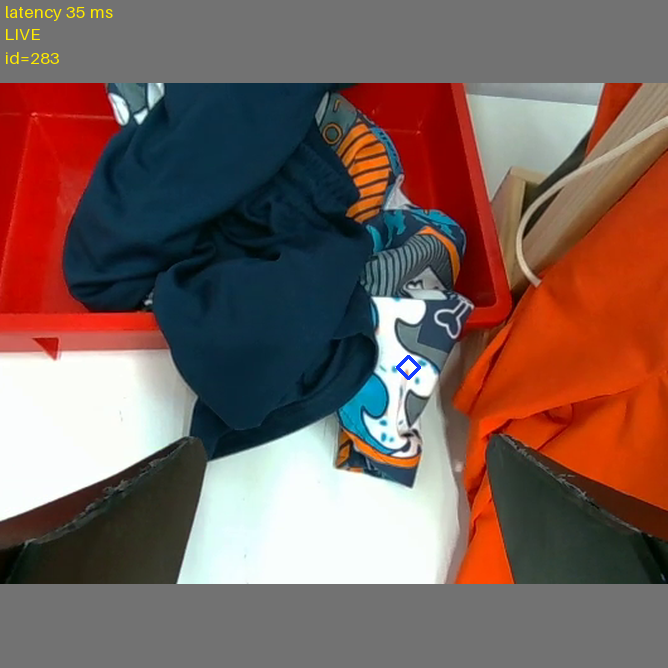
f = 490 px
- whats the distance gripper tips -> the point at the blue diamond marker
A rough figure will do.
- 210mm
